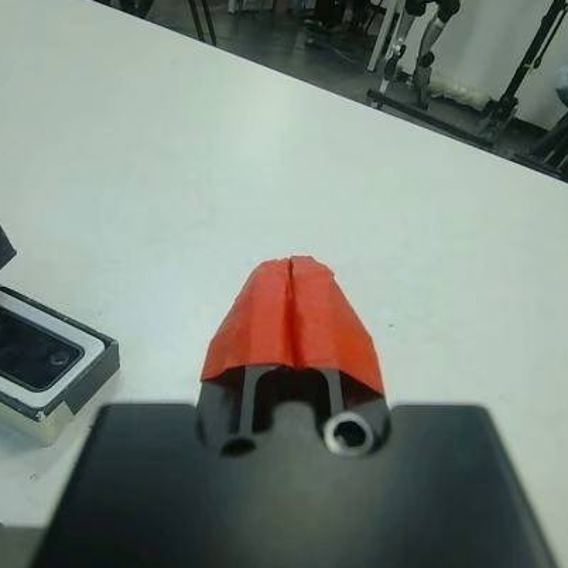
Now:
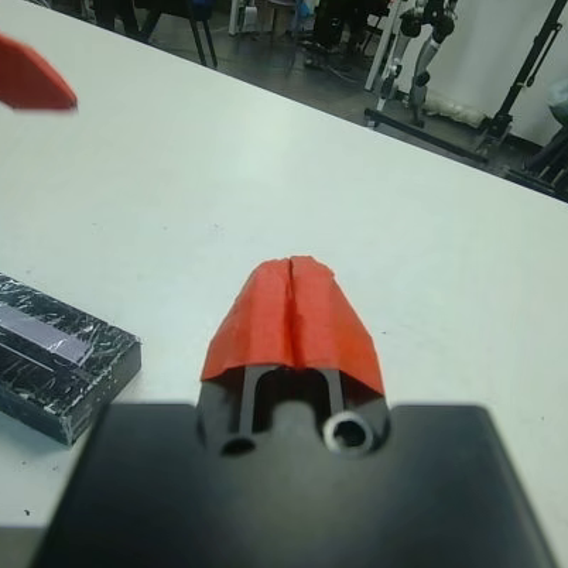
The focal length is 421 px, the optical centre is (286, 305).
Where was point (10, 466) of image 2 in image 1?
out of view
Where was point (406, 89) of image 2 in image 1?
[410, 70]
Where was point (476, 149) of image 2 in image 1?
[481, 132]
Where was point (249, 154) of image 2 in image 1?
[246, 136]
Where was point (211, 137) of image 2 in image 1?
[206, 118]
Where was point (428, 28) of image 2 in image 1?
[434, 7]
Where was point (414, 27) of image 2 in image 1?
[419, 5]
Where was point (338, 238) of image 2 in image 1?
[338, 224]
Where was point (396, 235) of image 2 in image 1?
[398, 222]
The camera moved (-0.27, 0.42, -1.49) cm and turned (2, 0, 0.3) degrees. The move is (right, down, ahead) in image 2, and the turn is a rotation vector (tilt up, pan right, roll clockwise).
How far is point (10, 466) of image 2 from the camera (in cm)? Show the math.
In image 1: out of view, so can't triangulate
Estimated depth ~ 18.7 cm
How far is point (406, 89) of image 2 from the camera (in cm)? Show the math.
In image 1: (410, 70)
Lens distortion: small
Without the rotation = (410, 70) rotated by (-2, 0, -0.3) degrees = (407, 88)
Shift in x = 407 - 406 = 1 px, too small to triangulate
Estimated depth ~ 322.4 cm
